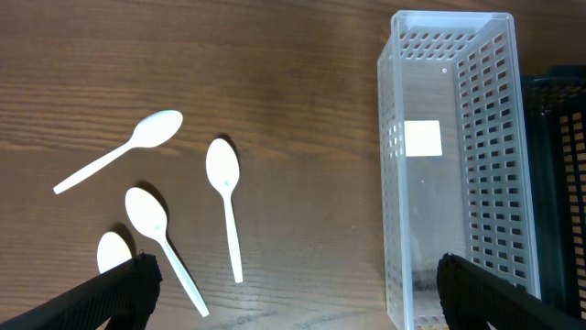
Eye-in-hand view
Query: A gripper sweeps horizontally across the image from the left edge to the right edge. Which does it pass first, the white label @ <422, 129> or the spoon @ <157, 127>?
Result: The spoon
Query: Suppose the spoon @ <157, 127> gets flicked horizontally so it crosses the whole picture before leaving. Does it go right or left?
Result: Right
